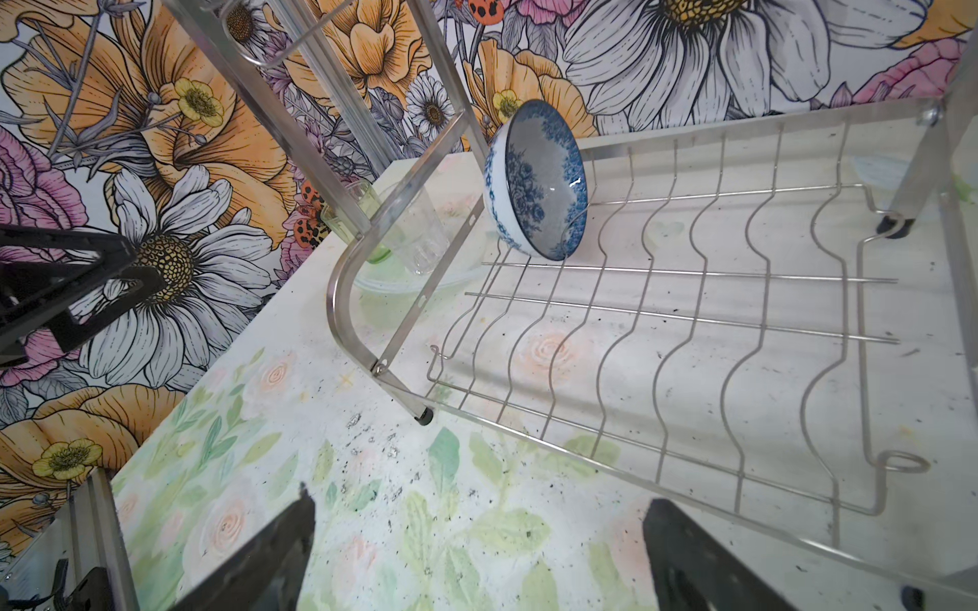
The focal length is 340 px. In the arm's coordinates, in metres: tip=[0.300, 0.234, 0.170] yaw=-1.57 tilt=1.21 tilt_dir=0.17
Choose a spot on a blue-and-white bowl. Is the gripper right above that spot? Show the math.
Blue-and-white bowl: at (539, 180)
Where the gripper would land: (586, 581)
Gap right in the image ≈ 0.032 m (measured parallel to the ground, though from here the point appears left of the landing spot)
Gap up in the image ≈ 0.285 m
Image right, in the arm's axes = (cos(yaw), sin(yaw)) = (cos(-1.57), sin(-1.57)) = (0.001, -1.000)
Image up, in the arm's axes = (-sin(yaw), cos(yaw)) = (1.000, 0.001)
Move = gap right × image right + gap up × image up = 0.032 × (0.001, -1.000) + 0.285 × (1.000, 0.001) = (0.285, -0.032) m
Target = tip + move = (0.300, 0.234) + (0.285, -0.032) = (0.585, 0.202) m
Distance to move = √(0.285² + (-0.032)²) = 0.287 m
Lined up (within 0.02 m)? 0.287 ≥ 0.02, so no
